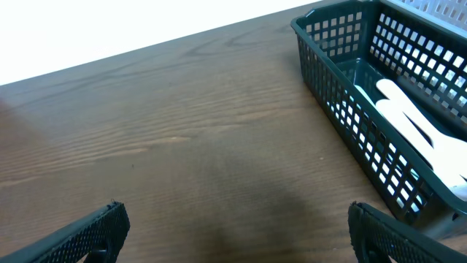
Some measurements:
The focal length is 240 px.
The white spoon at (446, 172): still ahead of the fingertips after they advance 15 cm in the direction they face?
No.
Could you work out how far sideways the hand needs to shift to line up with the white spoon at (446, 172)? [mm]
Right: 198 mm.
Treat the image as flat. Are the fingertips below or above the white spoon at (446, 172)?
Below.
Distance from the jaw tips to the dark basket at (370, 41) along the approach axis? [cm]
About 29.3 cm.
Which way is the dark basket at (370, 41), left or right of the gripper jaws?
Right.
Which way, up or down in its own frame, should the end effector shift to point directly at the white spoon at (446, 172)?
Down.
